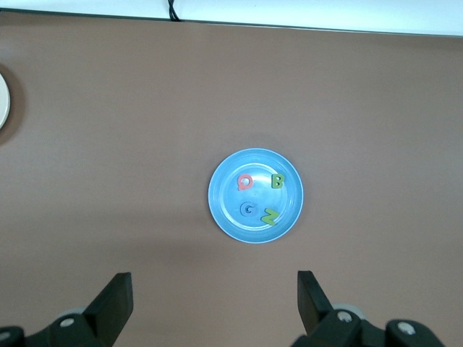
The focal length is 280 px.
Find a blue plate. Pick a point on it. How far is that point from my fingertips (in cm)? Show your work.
Where the fingertips would meet: pixel (214, 276), depth ≈ 16.4 cm
Blue plate: pixel (256, 191), depth ≈ 60.4 cm
Forward = object depth − fingertip depth = 60.4 − 16.4 = 44.0 cm
Right of the fingertips ≈ 6.1 cm
Down from the fingertips ≈ -2.3 cm
Distance = √(forward² + right² + down²) = √(44.0² + 6.1² + (-2.3)²) = 44.5 cm
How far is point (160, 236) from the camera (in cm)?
60.3
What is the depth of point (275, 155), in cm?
59.2
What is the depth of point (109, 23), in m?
0.615
